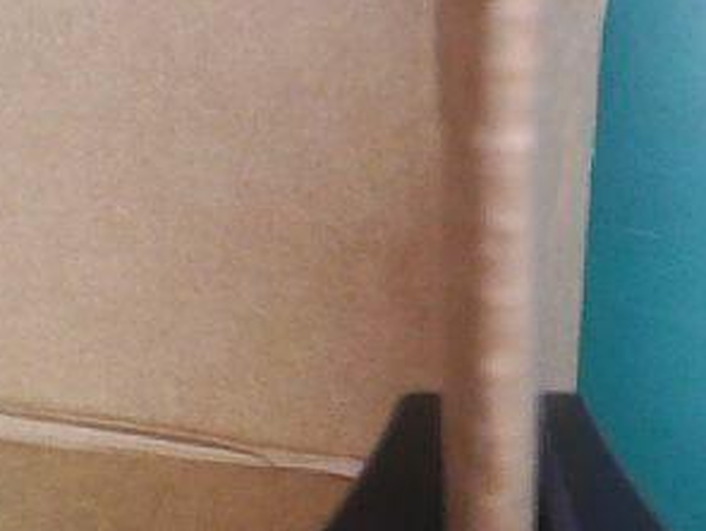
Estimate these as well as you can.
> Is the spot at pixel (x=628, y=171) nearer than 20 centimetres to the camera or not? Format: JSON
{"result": false}
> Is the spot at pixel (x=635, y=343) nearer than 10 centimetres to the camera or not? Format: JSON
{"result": false}
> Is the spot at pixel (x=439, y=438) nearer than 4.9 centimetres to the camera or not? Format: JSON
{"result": false}
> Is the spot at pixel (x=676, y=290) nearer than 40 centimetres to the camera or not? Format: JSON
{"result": true}
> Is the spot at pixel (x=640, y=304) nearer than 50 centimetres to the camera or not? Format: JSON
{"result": true}
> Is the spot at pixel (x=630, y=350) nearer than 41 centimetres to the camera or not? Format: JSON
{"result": true}
